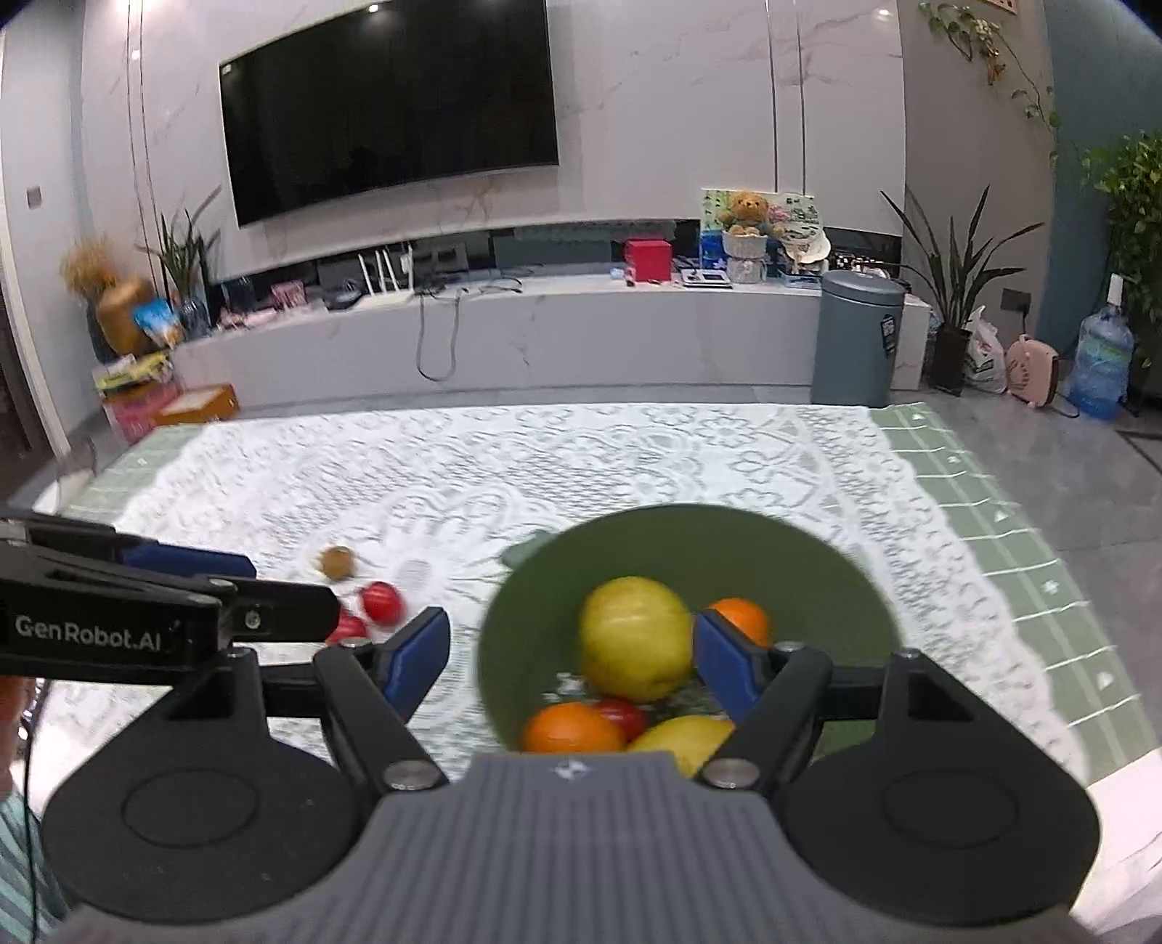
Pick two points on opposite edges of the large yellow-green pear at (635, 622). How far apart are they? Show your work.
Actual span ~ 6.7 cm
Edges: (635, 576), (635, 703)
Span in pixels = 703 - 576 = 127 px
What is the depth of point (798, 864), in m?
0.037
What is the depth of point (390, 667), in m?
0.096
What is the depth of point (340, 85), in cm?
131.0
